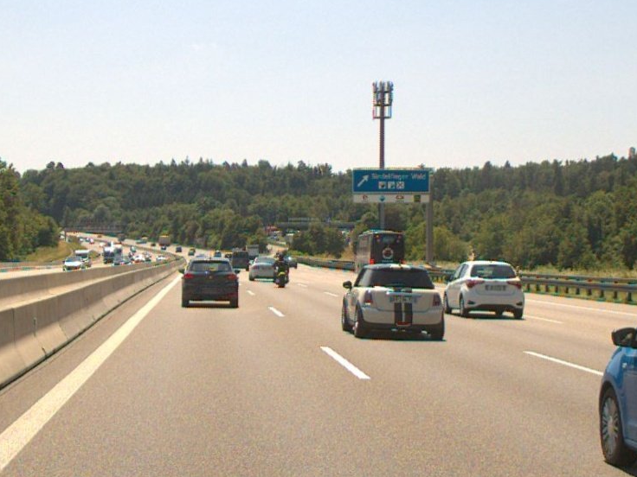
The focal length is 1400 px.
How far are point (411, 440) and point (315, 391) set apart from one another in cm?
433

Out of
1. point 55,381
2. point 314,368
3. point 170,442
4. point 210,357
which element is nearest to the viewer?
point 170,442

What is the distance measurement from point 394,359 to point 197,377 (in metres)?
4.28

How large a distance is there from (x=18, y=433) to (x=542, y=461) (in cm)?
444

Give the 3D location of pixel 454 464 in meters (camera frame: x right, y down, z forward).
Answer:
(1.01, 1.61, 10.52)

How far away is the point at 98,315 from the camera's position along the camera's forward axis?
102 feet

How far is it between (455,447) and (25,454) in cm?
349

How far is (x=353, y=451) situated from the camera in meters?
11.1

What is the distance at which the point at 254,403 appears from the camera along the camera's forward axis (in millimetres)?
14657

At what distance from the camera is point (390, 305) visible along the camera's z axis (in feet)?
83.8

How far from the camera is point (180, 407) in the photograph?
1423 cm

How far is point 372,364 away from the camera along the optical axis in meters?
20.3

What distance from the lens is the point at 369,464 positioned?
10.5m

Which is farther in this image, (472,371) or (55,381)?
(472,371)

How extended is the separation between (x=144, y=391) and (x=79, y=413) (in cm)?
248

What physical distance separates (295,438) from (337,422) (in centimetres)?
141

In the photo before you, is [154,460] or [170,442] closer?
[154,460]

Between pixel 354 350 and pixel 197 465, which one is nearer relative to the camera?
pixel 197 465

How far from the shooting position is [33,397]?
1494 cm

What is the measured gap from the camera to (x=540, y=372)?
63.8 feet

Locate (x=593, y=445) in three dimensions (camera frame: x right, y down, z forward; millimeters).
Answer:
(2301, 1660, 11902)

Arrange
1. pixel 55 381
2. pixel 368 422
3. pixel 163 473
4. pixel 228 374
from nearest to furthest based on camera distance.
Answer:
pixel 163 473 < pixel 368 422 < pixel 55 381 < pixel 228 374

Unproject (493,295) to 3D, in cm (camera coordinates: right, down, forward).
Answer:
(455, 140, 3674)
